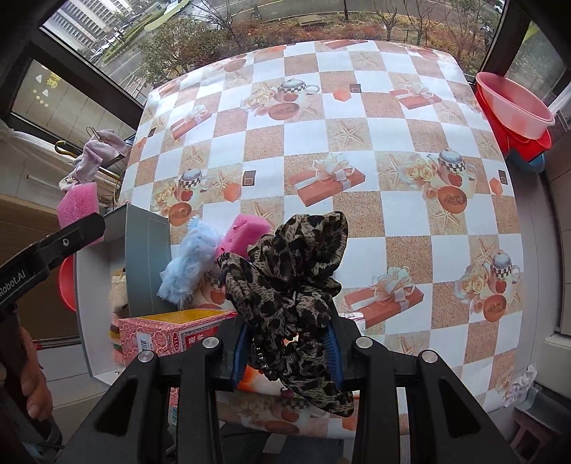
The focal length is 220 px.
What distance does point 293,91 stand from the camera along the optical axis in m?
0.321

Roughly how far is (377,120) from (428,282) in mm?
249

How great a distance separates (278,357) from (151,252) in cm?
27.3

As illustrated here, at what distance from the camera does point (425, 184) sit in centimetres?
25.6

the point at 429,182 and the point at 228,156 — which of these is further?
the point at 228,156

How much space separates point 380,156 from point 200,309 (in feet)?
1.109

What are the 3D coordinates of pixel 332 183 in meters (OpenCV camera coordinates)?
(0.060, -0.081, 0.285)

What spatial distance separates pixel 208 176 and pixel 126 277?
201 mm

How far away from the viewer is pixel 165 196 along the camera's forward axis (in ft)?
1.144

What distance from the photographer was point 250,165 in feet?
1.039

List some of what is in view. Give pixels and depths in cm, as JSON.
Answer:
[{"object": "leopard-print fabric scrunchie", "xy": [289, 285], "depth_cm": 9.6}, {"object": "checkered tablecloth", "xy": [357, 150], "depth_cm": 28.4}]

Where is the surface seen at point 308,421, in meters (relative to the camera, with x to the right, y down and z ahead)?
(0.029, 0.248, 0.234)

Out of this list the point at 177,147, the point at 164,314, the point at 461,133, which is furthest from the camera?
the point at 177,147

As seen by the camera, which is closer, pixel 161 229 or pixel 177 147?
pixel 161 229

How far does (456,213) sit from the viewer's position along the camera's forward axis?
24.0 cm

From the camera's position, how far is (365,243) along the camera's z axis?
0.264 m

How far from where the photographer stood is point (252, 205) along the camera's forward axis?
30.6cm

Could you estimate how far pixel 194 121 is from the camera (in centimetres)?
35.9
